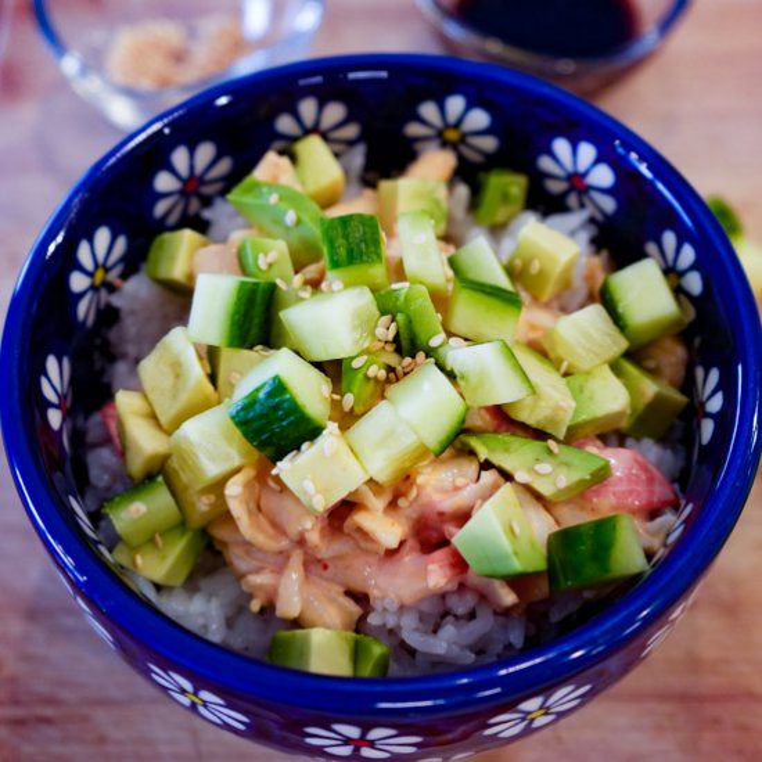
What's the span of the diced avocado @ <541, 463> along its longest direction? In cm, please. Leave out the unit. 2.8
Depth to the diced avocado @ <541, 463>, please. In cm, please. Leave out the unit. 28.6
